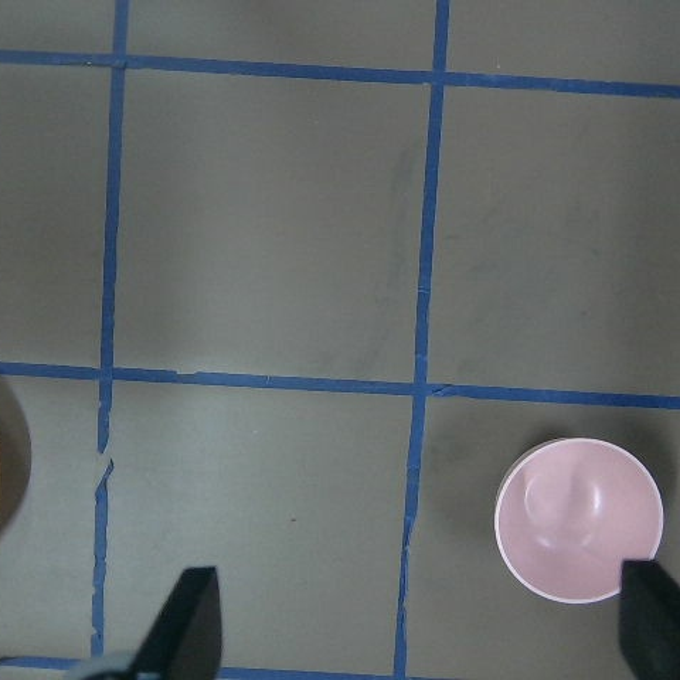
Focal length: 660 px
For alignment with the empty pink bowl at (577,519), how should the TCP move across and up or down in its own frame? 15.0 centimeters right and 11.8 centimeters down
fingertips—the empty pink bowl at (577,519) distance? About 39.8 centimeters
